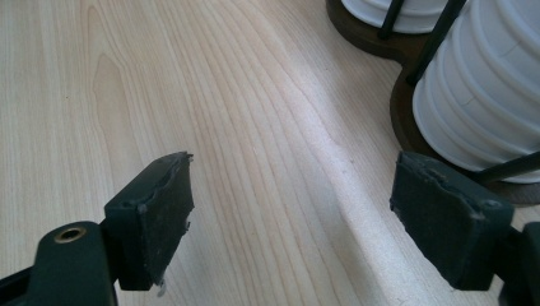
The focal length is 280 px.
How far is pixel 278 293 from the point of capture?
0.462 ft

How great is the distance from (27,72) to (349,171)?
0.256 m

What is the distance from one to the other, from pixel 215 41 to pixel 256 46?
0.105ft

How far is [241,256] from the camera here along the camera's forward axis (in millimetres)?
149

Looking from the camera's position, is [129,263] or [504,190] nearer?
[129,263]

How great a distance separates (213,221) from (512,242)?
13.1 centimetres

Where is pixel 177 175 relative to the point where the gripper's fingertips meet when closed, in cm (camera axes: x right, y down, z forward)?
(-3.7, 0.0, -2.8)

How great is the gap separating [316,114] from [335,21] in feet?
0.235

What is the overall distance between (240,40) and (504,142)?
0.170 metres

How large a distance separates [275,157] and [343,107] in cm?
5.4

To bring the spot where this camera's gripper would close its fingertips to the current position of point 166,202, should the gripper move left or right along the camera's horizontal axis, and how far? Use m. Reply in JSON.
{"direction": "left", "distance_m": 0.037}

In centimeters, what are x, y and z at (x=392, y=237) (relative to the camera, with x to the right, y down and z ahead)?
(6.5, 4.5, 14.4)

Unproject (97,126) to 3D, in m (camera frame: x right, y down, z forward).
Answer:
(-0.119, -0.018, 0.191)

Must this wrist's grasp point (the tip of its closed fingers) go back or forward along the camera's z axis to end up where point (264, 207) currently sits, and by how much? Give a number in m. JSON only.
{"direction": "forward", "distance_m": 0.045}

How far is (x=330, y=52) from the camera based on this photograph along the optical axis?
0.628 feet

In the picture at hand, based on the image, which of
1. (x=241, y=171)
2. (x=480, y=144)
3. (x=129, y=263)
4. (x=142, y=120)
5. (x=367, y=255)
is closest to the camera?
(x=129, y=263)

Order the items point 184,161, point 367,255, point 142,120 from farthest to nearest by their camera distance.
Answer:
point 142,120 → point 367,255 → point 184,161

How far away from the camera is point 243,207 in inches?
6.26

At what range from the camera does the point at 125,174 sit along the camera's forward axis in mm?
175

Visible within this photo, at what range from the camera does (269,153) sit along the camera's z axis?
0.169m

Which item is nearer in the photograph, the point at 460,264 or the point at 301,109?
the point at 460,264

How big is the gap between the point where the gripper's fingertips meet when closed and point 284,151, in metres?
0.057

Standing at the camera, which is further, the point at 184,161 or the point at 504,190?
the point at 504,190

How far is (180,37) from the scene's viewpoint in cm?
21.3

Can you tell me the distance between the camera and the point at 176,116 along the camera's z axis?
18.7cm

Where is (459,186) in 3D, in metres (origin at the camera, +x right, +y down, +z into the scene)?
(0.049, 0.009, 0.071)

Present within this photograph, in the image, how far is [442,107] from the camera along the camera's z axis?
0.129 m
